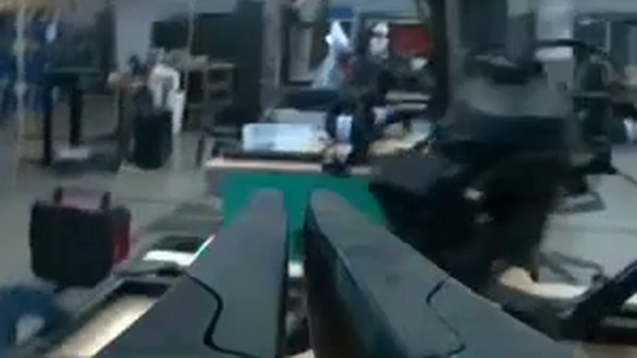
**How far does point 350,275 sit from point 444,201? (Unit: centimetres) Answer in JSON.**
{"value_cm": 35}

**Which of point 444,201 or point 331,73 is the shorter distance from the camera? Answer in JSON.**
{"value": "point 444,201"}

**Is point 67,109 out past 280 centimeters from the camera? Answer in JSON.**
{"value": true}

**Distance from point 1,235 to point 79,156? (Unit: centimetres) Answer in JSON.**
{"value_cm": 120}

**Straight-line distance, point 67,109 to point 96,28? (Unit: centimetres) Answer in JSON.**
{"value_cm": 62}

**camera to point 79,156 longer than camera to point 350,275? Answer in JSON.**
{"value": true}

